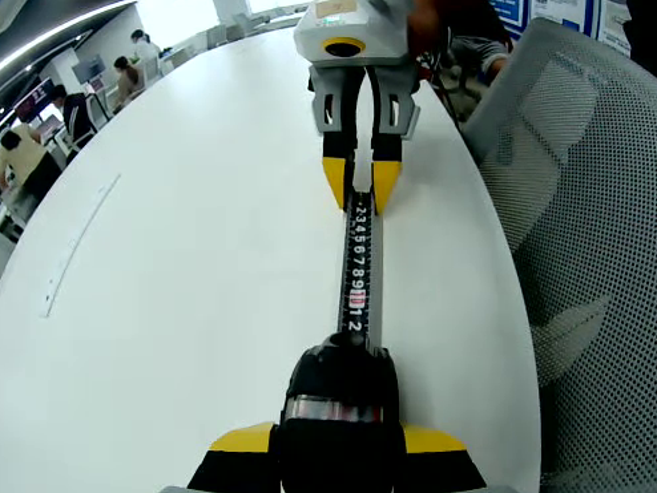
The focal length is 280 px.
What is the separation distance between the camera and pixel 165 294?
24.4 cm

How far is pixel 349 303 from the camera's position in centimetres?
19.4

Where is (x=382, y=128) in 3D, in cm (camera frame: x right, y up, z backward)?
(4.1, 9.6, -20.8)

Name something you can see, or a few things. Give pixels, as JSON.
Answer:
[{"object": "mesh chair", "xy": [632, 285]}]

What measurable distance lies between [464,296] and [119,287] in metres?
0.364

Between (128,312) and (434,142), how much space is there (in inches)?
15.44

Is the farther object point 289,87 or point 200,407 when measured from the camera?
point 289,87

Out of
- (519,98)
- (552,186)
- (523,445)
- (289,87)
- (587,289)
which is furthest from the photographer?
(289,87)

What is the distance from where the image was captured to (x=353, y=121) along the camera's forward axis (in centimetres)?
23.1

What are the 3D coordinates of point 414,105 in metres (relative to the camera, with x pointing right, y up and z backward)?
(0.064, 0.114, -0.196)

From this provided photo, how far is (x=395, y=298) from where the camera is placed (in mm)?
195

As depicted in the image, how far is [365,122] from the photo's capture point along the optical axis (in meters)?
0.352

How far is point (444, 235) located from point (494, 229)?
0.048 metres

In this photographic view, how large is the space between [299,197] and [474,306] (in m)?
0.190

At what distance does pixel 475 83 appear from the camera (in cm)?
169.2

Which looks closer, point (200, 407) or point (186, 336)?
point (200, 407)

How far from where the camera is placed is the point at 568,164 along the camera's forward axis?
16.7 centimetres

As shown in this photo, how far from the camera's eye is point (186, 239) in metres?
0.283
